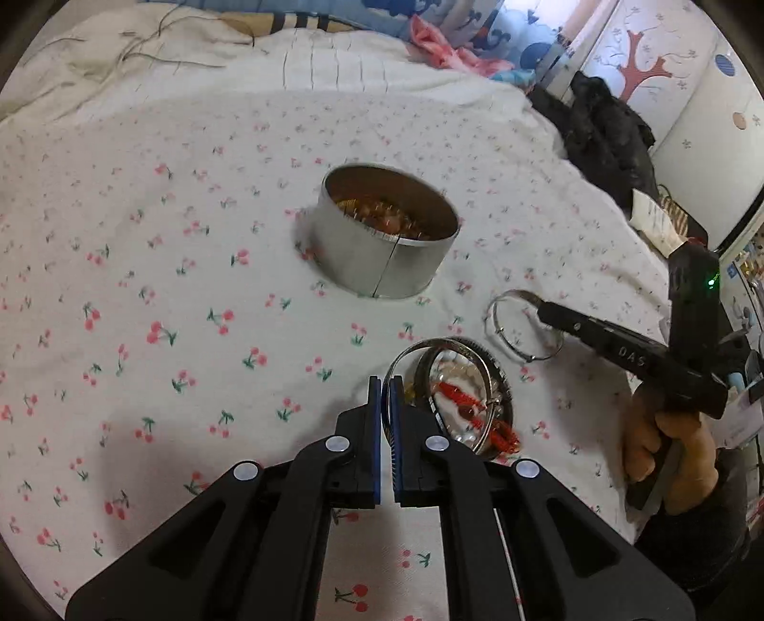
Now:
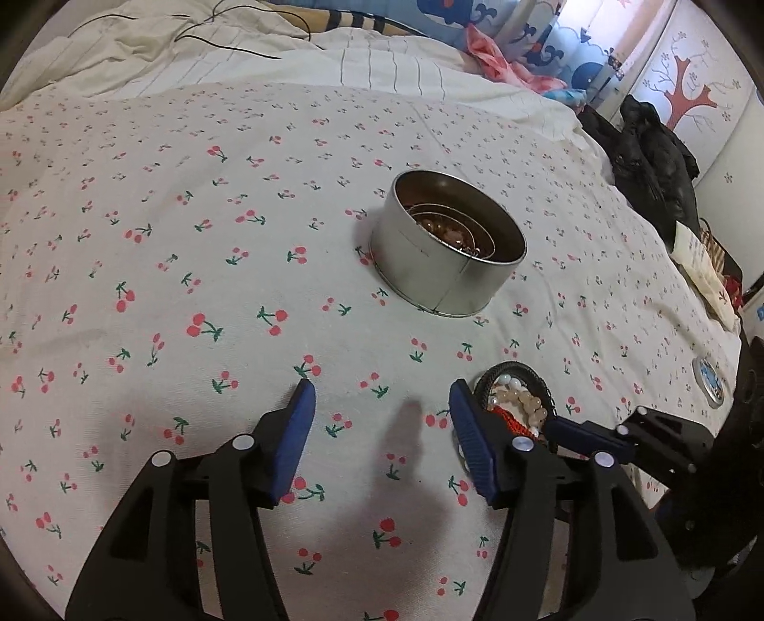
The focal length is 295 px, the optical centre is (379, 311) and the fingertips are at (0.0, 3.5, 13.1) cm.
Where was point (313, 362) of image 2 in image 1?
[258, 353]
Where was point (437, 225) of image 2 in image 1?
[374, 214]
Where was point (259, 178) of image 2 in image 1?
[204, 189]
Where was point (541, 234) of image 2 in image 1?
[484, 213]
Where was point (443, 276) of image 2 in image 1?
[376, 263]
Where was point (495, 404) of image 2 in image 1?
[441, 381]
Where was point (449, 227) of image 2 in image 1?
[386, 215]
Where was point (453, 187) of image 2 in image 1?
[384, 178]
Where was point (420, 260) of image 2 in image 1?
[353, 250]
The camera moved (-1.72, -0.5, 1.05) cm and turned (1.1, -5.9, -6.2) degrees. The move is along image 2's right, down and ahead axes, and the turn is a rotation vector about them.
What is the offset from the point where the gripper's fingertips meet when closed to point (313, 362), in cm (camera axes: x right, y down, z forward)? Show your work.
In image 1: (258, 353)
Lens distortion: too large to triangulate
Depth by eye ≈ 13.6 cm
Right of the camera ≈ -3.2 cm
Down from the camera ≈ 2.4 cm
Offset = (right, down, depth) − fingertips = (-3.2, 2.4, 13.6) − (0.0, 3.5, 13.1) = (-3.2, -1.1, 0.5) cm
Would closing now pinch that exact spot? maybe
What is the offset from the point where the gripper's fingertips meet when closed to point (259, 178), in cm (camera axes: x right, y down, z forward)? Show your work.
In image 1: (204, 189)
Lens distortion: too large to triangulate
Depth by eye ≈ 19.4 cm
Right of the camera ≈ -9.1 cm
Down from the camera ≈ -10.1 cm
Offset = (right, down, depth) − fingertips = (-9.1, -10.1, 19.4) − (0.0, 3.5, 13.1) = (-9.1, -13.6, 6.3) cm
Would closing now pinch that exact spot? no
